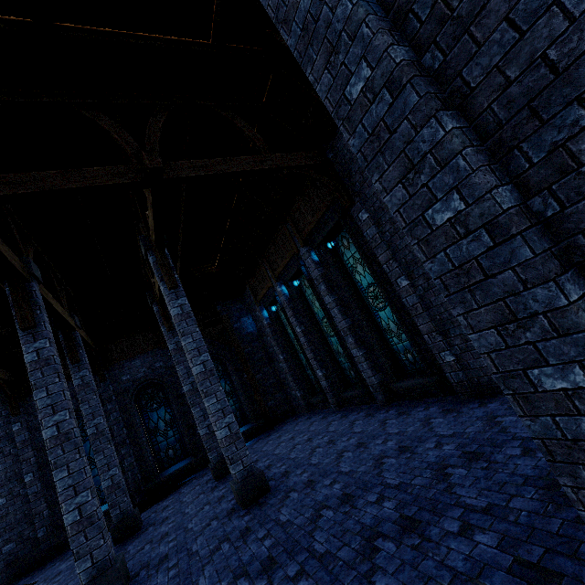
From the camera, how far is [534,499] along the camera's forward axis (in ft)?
10.1

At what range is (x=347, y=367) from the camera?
10.9 meters

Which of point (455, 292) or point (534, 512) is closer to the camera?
point (455, 292)

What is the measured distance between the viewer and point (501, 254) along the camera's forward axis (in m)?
2.18

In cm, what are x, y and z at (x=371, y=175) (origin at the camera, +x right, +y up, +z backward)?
(79, 118, -294)

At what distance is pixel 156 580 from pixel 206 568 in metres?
1.23

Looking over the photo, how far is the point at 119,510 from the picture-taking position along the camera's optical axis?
873 cm

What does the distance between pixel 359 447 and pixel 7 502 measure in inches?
511

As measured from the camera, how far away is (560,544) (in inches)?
99.0

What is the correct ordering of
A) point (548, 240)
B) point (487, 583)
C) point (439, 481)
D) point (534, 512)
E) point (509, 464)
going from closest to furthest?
point (548, 240), point (487, 583), point (534, 512), point (509, 464), point (439, 481)

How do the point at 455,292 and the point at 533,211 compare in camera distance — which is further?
the point at 455,292

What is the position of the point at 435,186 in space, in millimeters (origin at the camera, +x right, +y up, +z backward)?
(1192, 887, -2438)

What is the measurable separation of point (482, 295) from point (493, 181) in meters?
0.88

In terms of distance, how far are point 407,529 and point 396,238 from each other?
17.8ft

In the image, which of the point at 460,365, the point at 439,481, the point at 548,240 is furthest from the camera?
the point at 460,365

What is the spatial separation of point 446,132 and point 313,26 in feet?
6.34

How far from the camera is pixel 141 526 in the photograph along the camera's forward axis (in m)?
8.80

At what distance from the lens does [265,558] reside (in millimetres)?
4367

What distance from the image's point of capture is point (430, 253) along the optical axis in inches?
104

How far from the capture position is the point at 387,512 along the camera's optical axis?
404cm

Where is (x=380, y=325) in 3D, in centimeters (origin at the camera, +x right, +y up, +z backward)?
(266, -101, -881)

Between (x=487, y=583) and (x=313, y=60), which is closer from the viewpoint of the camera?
(x=487, y=583)

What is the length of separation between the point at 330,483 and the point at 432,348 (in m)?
3.70
